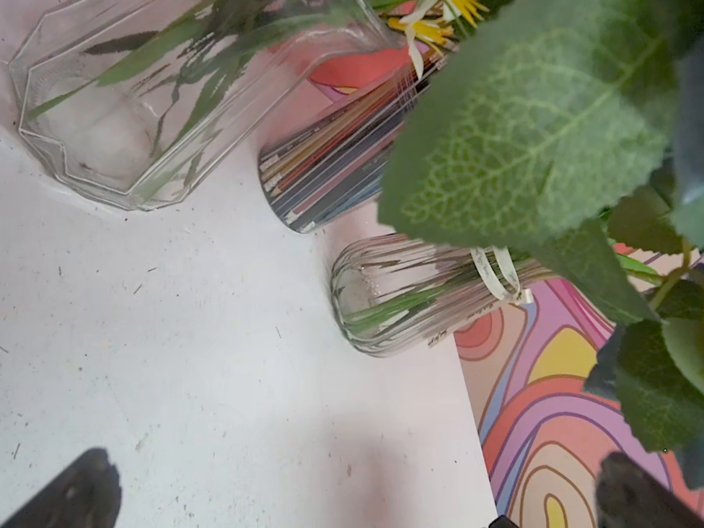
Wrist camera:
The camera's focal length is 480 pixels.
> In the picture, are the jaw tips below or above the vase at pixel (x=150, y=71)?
below
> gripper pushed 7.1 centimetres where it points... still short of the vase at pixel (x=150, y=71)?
yes
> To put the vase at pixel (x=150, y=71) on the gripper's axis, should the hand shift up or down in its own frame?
up
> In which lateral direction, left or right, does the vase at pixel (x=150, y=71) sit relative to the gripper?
left
